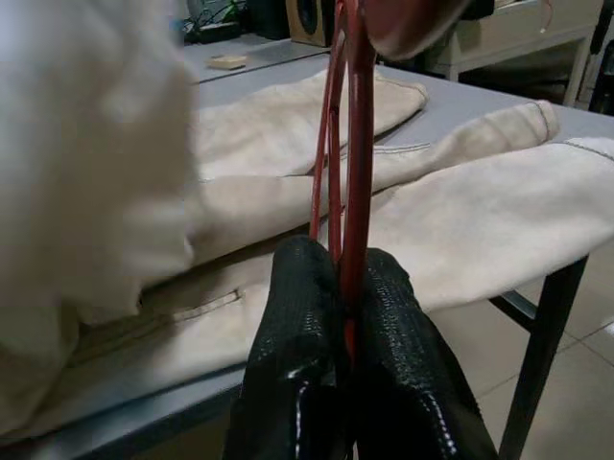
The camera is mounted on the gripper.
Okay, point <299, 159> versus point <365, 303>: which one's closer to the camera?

point <365, 303>

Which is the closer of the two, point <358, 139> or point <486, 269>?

point <358, 139>

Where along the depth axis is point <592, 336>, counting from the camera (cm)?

98.6 centimeters

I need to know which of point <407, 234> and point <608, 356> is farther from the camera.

point <608, 356>

